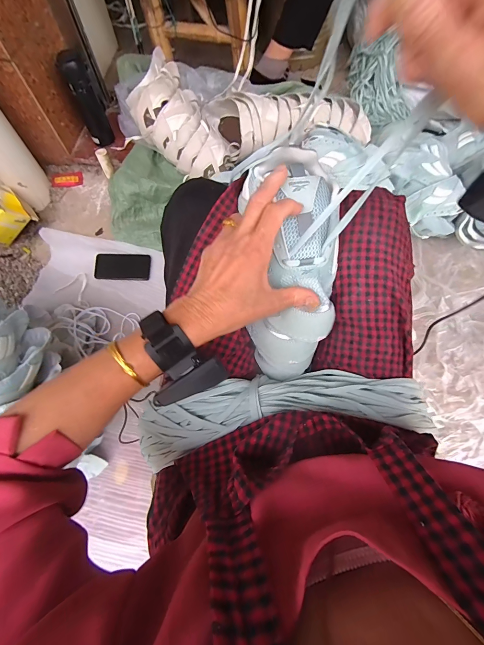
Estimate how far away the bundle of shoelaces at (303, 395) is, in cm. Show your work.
Edge pixels: (139, 433), (422, 393)
Actual size ≈ 33.5 cm
Apparent size = √((422 - 139)² + (433 - 393)²) = 286 px
Focal length ≈ 290 px
Distance = focal length × actual size / apparent size = 290 × 33.5 / 286 = 34.0 cm
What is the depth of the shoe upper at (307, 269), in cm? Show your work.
Edge pixels: (283, 147), (300, 375)
Actual size ≈ 26.6 cm
Apparent size = √((300 - 283)² + (375 - 147)²) = 229 px
Distance = focal length × actual size / apparent size = 290 × 26.6 / 229 = 33.7 cm
